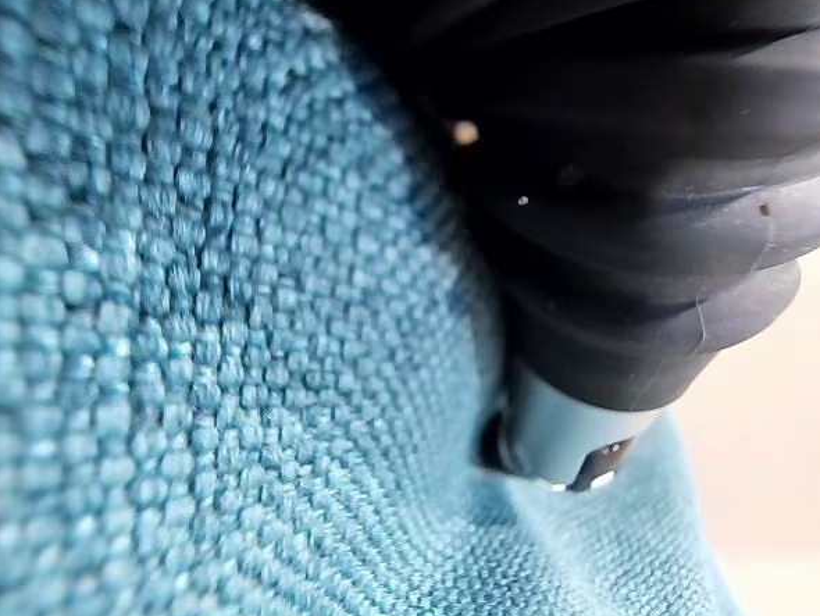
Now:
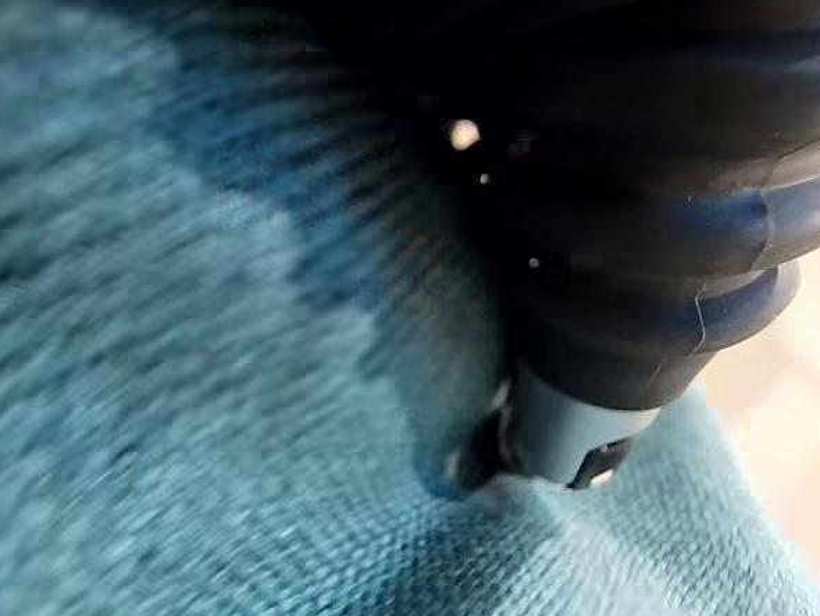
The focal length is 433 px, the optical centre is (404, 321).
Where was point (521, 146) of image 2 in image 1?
on the gripper
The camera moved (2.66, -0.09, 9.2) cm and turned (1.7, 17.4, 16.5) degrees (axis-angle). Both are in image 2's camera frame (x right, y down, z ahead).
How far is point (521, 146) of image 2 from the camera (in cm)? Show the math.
In image 1: it moves with the camera, so can't triangulate
Depth by eye ≈ 6.5 cm
